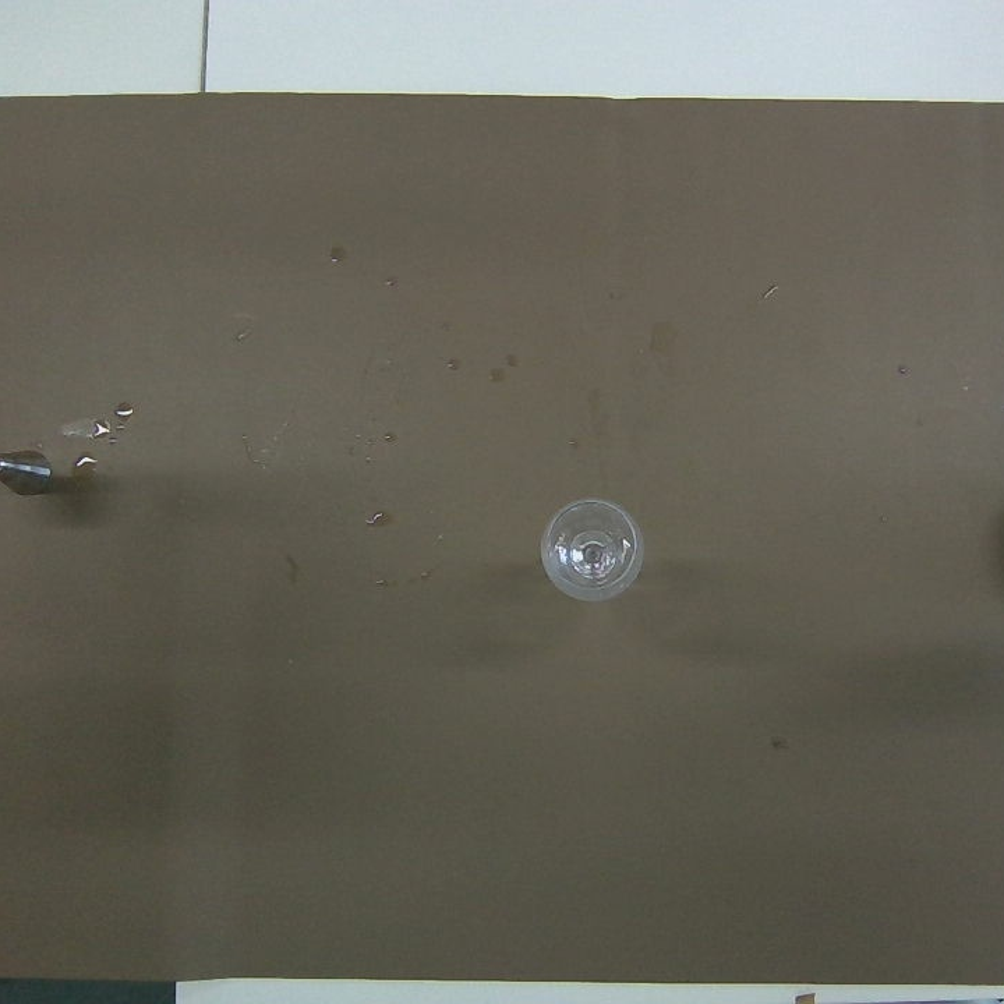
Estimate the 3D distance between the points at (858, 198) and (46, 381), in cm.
76.5
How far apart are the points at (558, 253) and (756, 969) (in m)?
0.655
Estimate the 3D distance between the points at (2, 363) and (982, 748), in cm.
94.8
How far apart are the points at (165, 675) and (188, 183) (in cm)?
45.1
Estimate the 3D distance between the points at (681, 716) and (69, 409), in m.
0.619
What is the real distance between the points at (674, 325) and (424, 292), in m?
0.232
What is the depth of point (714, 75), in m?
0.905
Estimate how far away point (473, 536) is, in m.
0.852
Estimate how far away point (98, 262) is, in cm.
88.2
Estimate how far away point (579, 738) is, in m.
0.837
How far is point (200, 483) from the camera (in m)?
0.853
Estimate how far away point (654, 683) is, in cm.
84.0
